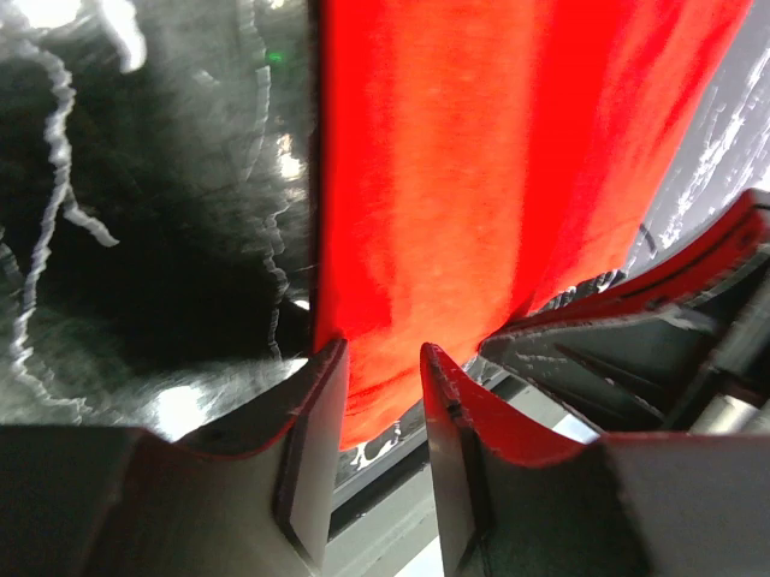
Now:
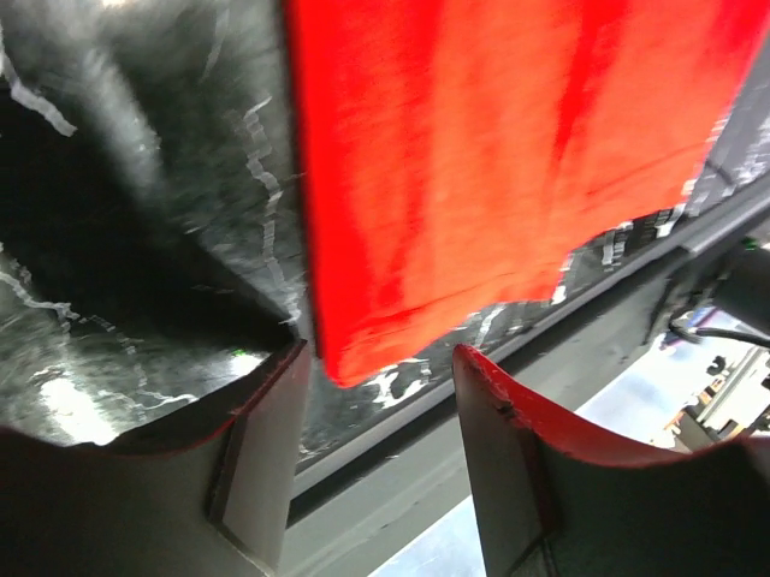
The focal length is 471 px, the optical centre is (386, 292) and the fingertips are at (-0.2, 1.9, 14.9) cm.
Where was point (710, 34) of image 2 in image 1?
[644, 131]
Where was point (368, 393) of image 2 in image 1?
[346, 456]
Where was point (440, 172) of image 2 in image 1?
[426, 254]
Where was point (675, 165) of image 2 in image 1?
[616, 236]
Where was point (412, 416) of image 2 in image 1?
[382, 470]
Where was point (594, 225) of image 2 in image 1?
[549, 291]
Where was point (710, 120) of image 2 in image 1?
[641, 199]
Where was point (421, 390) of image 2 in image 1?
[391, 448]
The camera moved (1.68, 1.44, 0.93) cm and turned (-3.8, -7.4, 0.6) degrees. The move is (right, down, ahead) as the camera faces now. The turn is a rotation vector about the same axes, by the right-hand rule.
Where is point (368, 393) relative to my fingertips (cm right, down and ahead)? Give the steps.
In image 1: (346, 456)
Lens distortion: small
Corrected for the turn = (346, 456) rotated by (3.8, 7.4, -0.6) degrees = (409, 421)
Parallax in x = 409 - 368 = 41 px
Pixels from centre = 409 - 386 = 23 px
Depth = (focal length * move right - pixels from centre * move ahead) / parallax = (471 * 1.68 - 23 * 0.93) / 41 = (791.28 - 21.39) / 41 = 769.89 / 41 = 18.8 cm
Right of the camera = (x - centre x) * depth / focal length = (368 - 386) * 18.8 / 471 = -0.7 cm
Down from the camera = (y - centre y) * depth / focal length = (393 - 292) * 18.8 / 471 = 4.0 cm
Offset = (right, down, depth) - fingertips = (-0.7, 4.0, 18.8) - (-0.2, 1.9, 14.9) = (-0.5, 2.1, 3.9) cm
If I closed now, would that point be between the fingertips? no
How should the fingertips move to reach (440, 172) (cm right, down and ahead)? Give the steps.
In image 1: (426, 254)
Lens distortion: small
Corrected for the turn = (426, 254) rotated by (3.8, 7.4, -0.6) degrees = (488, 220)
Parallax in x = 488 - 440 = 48 px
Pixels from centre = 488 - 386 = 102 px
Depth = (focal length * move right - pixels from centre * move ahead) / parallax = (471 * 1.68 - 102 * 0.93) / 48 = (791.28 - 94.86) / 48 = 696.42 / 48 = 14.5 cm
Right of the camera = (x - centre x) * depth / focal length = (440 - 386) * 14.5 / 471 = 1.7 cm
Down from the camera = (y - centre y) * depth / focal length = (172 - 292) * 14.5 / 471 = -3.7 cm
Offset = (right, down, depth) - fingertips = (1.7, -3.7, 14.5) - (-0.2, 1.9, 14.9) = (1.9, -5.6, -0.4) cm
If I closed now, would that point be between the fingertips? no
